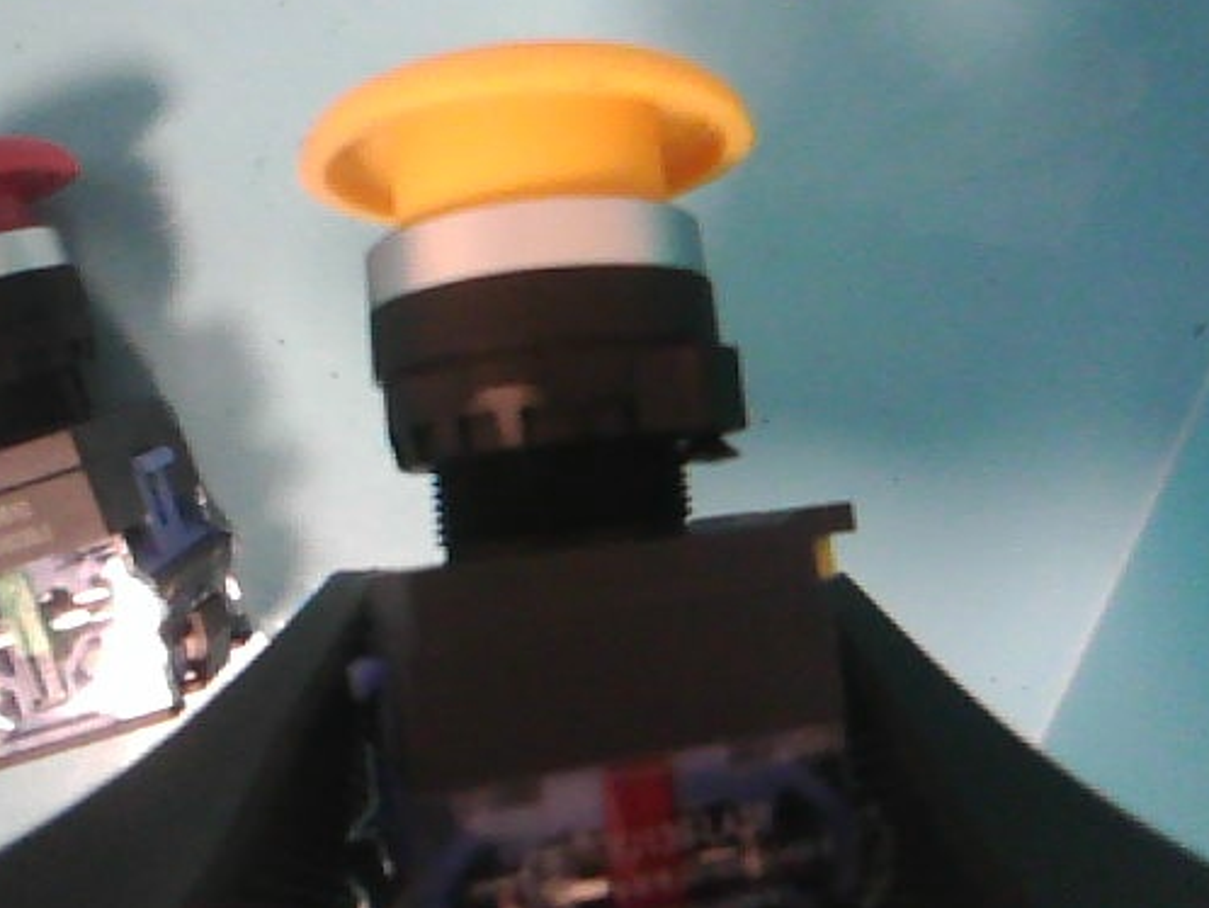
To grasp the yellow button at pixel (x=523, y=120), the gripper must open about 1.3 cm.
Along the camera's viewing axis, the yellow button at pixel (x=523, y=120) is 10.1 cm out.
